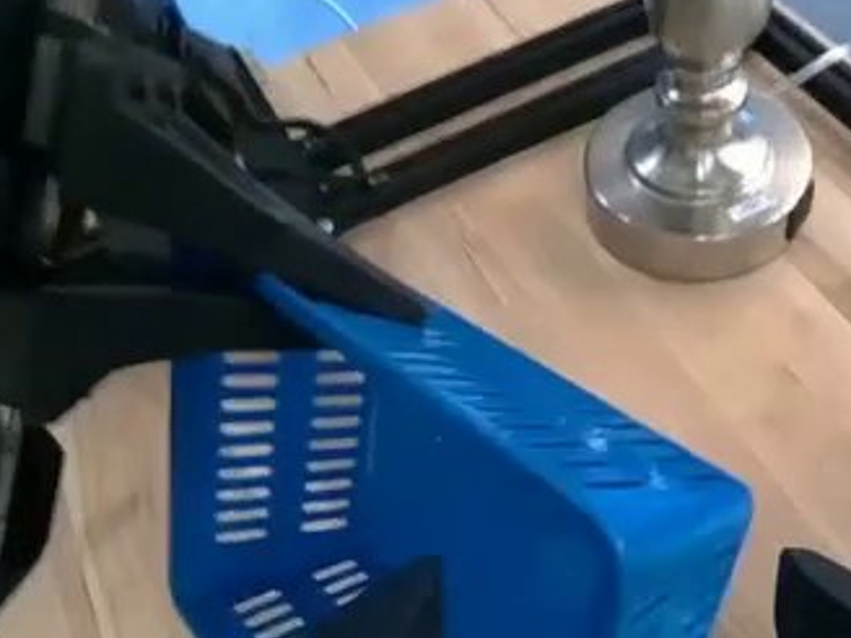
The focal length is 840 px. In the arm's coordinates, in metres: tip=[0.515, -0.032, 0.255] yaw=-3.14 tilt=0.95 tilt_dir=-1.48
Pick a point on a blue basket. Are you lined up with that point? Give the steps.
Blue basket: at (377, 452)
Spot straight below the gripper: (617, 627)
Offset right in the image ~ -0.061 m
Offset up in the image ~ 0.075 m
Image right, in the arm's axes = (cos(yaw), sin(yaw)) = (cos(-3.14), sin(-3.14)) = (-1.000, -0.002)
Image up, in the arm's axes = (-sin(yaw), cos(yaw)) = (0.002, -1.000)
Move = offset right * image right + offset up * image up = -0.061 * (-1.000, -0.002) + 0.075 * (0.002, -1.000) = (0.061, -0.075) m
Goal = tip + move = (0.515, -0.032) + (0.061, -0.075) = (0.576, -0.107) m
Distance to move = sqrt(0.061**2 + (-0.075)**2) = 0.097 m
Lined up (within 0.02 m)? 0.097 >= 0.02, so no
